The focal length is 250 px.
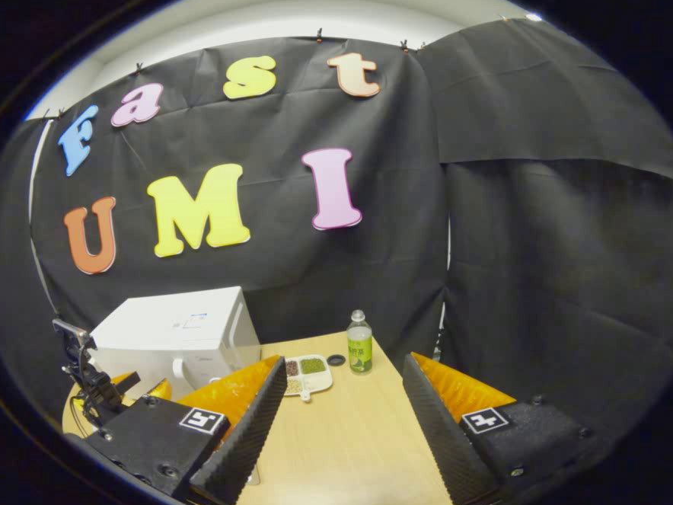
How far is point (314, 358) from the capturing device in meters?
0.645

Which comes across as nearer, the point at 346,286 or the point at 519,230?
the point at 519,230

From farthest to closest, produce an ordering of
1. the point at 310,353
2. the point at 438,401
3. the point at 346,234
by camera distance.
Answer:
the point at 346,234 → the point at 310,353 → the point at 438,401

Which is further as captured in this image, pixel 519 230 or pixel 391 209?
pixel 391 209

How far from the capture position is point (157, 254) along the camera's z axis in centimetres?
68.4

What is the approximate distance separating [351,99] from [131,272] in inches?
43.07

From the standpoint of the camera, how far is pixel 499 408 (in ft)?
0.195

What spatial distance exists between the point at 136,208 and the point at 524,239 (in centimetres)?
123.9

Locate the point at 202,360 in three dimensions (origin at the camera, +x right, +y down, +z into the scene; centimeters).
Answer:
(-25.4, 22.6, 36.5)

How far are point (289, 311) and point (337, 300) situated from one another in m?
0.183

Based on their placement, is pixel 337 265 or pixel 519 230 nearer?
pixel 519 230

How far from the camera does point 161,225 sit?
675mm

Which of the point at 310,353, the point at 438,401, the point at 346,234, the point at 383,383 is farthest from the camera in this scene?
the point at 346,234

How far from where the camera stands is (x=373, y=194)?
0.835m

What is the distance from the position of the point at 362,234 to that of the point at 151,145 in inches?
34.41

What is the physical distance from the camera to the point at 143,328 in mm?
410

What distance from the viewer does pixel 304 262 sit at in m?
0.831

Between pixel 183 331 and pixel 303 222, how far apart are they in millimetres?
540

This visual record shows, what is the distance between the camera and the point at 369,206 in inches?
33.02

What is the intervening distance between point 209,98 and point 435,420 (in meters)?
1.047

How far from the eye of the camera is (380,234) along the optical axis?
866mm

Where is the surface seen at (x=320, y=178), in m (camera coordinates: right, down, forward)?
(-0.055, -0.282, 0.787)

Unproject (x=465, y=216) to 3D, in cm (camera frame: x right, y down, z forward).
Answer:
(46.6, -15.2, 78.8)
